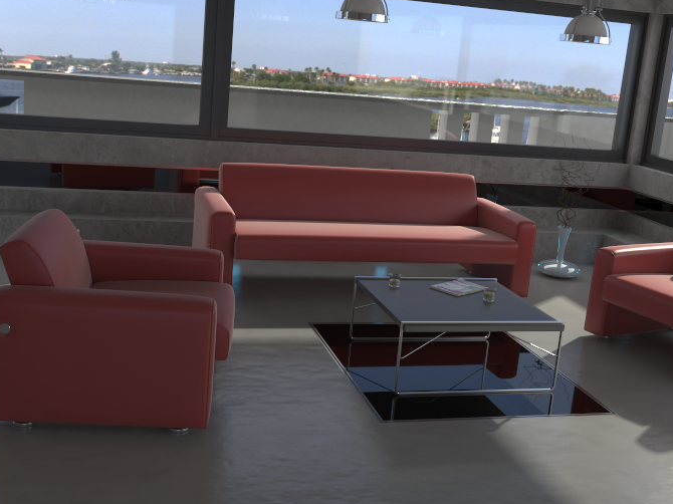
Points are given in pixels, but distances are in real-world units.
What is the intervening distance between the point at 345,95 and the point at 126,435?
15.4 feet

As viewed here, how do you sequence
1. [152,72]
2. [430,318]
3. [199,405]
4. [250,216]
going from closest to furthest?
[199,405]
[430,318]
[250,216]
[152,72]

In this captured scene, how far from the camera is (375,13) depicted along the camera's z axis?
6.20 meters

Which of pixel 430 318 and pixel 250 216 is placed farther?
pixel 250 216

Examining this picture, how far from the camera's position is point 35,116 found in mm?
7500

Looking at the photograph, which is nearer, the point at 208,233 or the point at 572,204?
the point at 208,233

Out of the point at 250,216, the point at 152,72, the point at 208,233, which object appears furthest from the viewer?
the point at 152,72

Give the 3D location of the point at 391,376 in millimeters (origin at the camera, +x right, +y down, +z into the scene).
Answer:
(328, 747, 5329)

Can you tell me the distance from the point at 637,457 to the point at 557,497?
0.72 meters

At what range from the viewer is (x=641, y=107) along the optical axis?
29.1ft

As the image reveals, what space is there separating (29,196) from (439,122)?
149 inches

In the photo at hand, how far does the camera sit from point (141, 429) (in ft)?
14.3

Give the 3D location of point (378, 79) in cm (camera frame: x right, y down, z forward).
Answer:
(39, -160, 825)

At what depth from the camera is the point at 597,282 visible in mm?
6312

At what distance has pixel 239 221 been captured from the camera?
271 inches

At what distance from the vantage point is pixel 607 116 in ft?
29.4

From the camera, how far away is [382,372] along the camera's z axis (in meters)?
5.38

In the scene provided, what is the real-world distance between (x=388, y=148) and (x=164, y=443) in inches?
186

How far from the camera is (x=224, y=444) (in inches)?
168

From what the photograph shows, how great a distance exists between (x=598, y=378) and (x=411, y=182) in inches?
103

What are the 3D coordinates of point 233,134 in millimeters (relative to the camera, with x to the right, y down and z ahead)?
(-921, -1057, 7972)

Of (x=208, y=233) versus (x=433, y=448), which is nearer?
(x=433, y=448)

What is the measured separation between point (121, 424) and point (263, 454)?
27.6 inches
